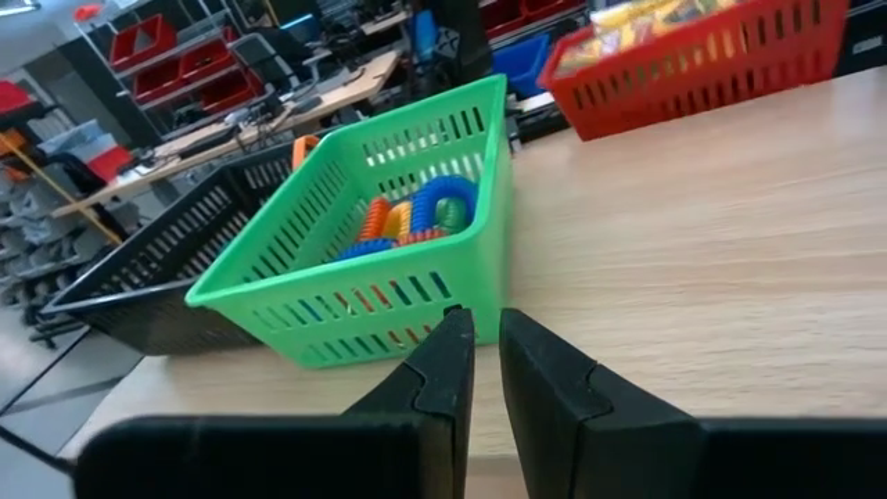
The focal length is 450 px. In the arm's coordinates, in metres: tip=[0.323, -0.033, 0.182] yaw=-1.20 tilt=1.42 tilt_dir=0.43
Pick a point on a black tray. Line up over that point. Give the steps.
Black tray: at (125, 298)
Going straight down, the gripper lands at: (547, 459)
Offset right in the picture: about -0.165 m
Offset up in the picture: about 0.081 m
Picture right, in the arm's axes = (cos(yaw), sin(yaw)) = (cos(-1.20), sin(-1.20)) = (0.362, -0.932)
Picture up, in the arm's axes = (-sin(yaw), cos(yaw)) = (0.932, 0.362)
Move = offset right * picture right + offset up * picture up = -0.165 * (0.362, -0.932) + 0.081 * (0.932, 0.362) = (0.016, 0.183) m
Target = tip + move = (0.323, -0.033) + (0.016, 0.183) = (0.339, 0.150) m
Distance to move = sqrt(0.016^2 + 0.183^2) = 0.184 m
Lined up to begin with (within 0.02 m)? 0.184 >= 0.02, so no
